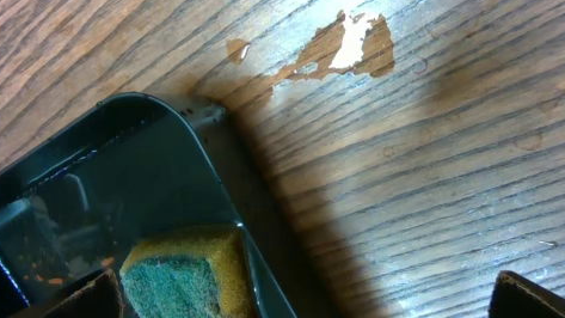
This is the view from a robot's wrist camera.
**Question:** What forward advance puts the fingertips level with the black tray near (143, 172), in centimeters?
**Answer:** 8.9 cm

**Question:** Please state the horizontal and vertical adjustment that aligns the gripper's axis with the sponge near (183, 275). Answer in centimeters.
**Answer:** 4.9 cm to the left, 4.2 cm down

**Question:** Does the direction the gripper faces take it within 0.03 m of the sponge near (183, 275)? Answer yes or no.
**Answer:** No

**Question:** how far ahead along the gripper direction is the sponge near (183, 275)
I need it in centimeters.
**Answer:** 5.0 cm

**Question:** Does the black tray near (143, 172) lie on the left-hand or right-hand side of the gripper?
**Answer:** Left

